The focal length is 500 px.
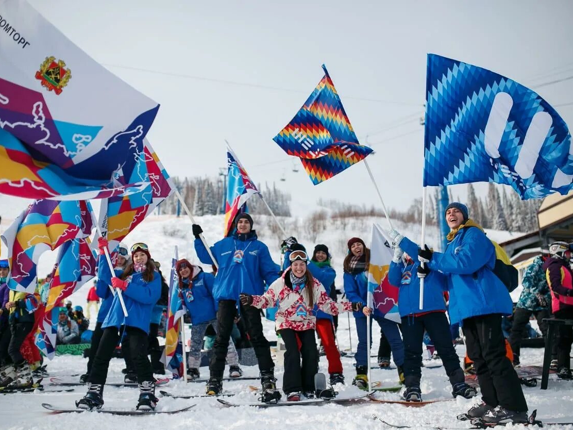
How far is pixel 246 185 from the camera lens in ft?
27.7

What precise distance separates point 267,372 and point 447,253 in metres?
2.65

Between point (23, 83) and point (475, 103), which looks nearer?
point (23, 83)

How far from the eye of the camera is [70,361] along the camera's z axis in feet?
40.0

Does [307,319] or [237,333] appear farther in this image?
[237,333]

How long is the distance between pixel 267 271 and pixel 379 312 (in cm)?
181

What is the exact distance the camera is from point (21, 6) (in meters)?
4.66

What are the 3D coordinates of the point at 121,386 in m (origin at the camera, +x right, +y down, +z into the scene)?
(-2.52, 2.62, 7.59)

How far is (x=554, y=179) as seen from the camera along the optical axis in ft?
18.2

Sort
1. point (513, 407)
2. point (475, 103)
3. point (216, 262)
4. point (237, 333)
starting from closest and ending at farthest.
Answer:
1. point (513, 407)
2. point (475, 103)
3. point (216, 262)
4. point (237, 333)

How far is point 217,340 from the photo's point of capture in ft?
21.3

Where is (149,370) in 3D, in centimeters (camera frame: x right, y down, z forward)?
(-158, 180, 577)

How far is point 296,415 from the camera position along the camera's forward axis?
4.98 m

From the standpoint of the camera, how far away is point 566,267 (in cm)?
753

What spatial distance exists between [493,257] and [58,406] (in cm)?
495

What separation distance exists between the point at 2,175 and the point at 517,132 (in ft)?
17.4

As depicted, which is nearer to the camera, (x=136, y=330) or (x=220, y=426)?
(x=220, y=426)

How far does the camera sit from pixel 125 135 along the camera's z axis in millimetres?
5328

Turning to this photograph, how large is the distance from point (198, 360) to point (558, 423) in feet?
19.1

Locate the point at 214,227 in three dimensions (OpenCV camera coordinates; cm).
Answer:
(-862, 150, 5946)

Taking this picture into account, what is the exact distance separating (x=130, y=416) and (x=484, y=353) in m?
3.58

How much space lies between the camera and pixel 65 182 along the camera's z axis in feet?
16.1

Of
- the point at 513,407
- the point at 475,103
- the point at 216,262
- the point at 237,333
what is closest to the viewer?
the point at 513,407
